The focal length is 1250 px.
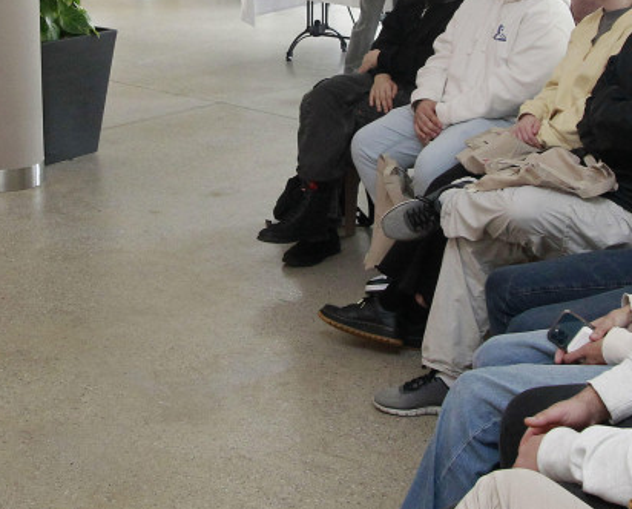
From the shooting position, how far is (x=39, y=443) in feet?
9.79

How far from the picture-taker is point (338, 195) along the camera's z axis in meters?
4.33

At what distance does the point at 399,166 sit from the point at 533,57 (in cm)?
52

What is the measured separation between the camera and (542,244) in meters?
3.03

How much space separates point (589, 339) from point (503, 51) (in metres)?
1.55

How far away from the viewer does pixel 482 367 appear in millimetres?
2510

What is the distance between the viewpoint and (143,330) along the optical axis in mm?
3654

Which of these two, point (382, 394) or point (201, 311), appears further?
point (201, 311)

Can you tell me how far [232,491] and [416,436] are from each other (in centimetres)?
51

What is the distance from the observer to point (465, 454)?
217 centimetres

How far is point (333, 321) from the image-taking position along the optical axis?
353cm

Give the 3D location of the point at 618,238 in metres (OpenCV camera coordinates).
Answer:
(0.71, -0.04, 3.02)

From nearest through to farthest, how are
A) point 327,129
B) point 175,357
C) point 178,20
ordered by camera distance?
point 175,357 < point 327,129 < point 178,20

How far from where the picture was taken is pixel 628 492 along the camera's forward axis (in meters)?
1.87

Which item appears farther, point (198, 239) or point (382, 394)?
point (198, 239)

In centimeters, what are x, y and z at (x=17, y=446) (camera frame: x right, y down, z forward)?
(-71, 45, 296)

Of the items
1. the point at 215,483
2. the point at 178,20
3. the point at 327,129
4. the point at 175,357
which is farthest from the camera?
the point at 178,20

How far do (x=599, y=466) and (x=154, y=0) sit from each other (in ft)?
30.0

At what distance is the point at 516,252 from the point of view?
10.1 ft

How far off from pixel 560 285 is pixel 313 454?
0.69m

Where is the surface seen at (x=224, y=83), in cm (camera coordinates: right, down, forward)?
(-53, -99, 712)

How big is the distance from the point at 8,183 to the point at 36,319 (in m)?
1.39

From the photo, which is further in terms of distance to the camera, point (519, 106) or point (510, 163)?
point (519, 106)
